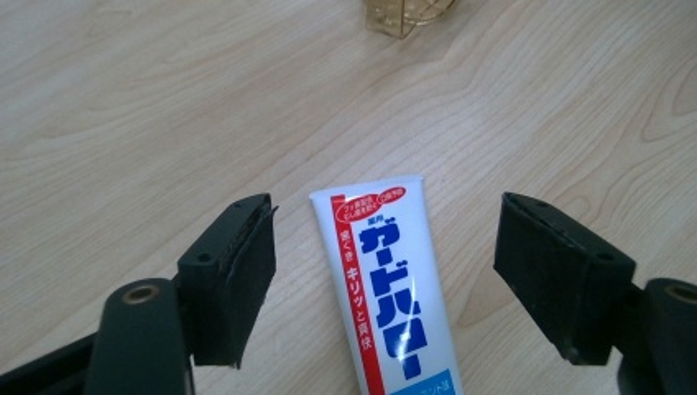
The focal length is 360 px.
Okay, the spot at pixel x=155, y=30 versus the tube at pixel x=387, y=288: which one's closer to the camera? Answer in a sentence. The spot at pixel x=155, y=30 and the tube at pixel x=387, y=288 differ in depth, and the closer of them is the tube at pixel x=387, y=288.
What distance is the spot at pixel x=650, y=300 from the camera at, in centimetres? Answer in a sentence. Along the camera's viewing axis, the spot at pixel x=650, y=300 is 6.1 cm out.
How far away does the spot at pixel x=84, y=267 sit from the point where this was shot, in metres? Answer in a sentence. The spot at pixel x=84, y=267 lies at roughly 0.189 m from the camera.
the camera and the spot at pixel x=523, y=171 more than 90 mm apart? Yep
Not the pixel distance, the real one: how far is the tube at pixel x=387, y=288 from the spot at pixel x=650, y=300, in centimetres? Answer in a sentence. A straight line from the tube at pixel x=387, y=288 to the spot at pixel x=650, y=300 would be 10.8 cm long.
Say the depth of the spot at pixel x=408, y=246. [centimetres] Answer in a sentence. The camera is separated from the spot at pixel x=408, y=246 by 17.0 cm.
